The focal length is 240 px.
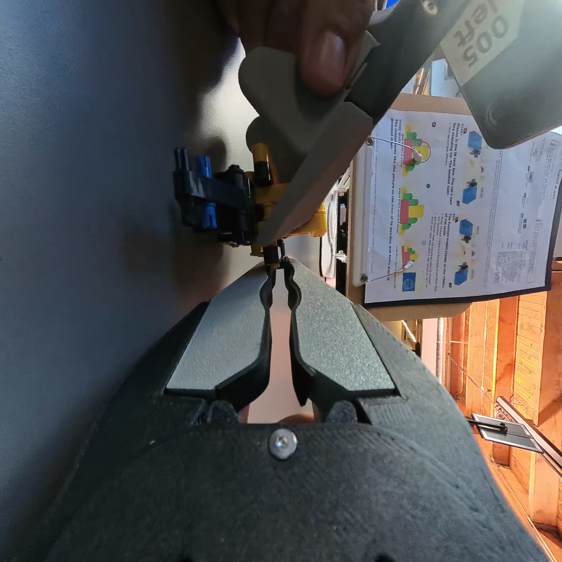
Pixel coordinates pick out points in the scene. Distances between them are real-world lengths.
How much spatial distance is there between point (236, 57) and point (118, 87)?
0.10 meters

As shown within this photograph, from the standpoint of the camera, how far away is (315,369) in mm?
70

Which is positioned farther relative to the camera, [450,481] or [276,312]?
[276,312]

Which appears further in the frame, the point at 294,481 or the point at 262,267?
the point at 262,267

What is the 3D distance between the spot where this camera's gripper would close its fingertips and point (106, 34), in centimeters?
11.5

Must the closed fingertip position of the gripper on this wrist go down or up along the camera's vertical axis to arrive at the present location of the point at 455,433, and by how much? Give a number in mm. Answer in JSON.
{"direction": "down", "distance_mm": 50}

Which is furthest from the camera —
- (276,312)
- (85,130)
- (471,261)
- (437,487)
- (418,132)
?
(471,261)

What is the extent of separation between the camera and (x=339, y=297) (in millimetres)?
100

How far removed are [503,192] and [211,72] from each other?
19.47 inches

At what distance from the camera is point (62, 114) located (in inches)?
2.56

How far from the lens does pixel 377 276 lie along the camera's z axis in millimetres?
368

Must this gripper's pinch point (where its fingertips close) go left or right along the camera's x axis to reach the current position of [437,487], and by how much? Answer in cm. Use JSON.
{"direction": "right", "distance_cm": 3.0}

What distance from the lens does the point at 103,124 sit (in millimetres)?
75

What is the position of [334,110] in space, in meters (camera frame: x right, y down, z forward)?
(0.022, -0.070, 0.097)

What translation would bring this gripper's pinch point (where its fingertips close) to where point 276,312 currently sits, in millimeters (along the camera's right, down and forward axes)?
(-4, 44, 71)

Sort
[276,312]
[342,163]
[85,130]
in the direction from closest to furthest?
[85,130] → [342,163] → [276,312]

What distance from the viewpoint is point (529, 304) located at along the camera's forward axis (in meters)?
3.81

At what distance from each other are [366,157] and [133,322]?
348 mm

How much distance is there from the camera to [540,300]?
3.55 metres

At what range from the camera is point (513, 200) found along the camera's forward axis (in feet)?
1.34

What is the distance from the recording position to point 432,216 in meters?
0.37

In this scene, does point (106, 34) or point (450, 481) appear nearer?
point (450, 481)

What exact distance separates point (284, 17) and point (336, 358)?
0.481 feet

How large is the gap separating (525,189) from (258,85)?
0.55m

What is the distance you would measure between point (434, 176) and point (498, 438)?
2.18 meters

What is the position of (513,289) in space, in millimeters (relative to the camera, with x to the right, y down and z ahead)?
(448, 17, 454)

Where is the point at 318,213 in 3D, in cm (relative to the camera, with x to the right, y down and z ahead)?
(1.8, -3.3, 11.4)
